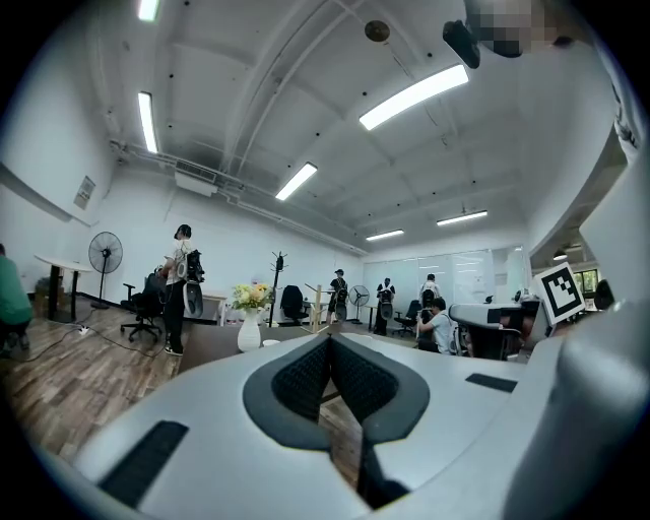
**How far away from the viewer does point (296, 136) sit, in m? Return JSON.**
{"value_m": 2.28}

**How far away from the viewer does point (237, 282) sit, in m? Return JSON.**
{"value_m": 3.18}

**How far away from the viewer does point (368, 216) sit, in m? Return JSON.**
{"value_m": 5.07}

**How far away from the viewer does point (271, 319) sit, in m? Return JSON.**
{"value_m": 2.53}

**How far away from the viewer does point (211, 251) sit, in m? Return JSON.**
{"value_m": 2.92}

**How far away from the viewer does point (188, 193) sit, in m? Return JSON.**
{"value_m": 2.64}

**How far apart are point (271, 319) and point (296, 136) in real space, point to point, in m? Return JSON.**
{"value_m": 3.29}

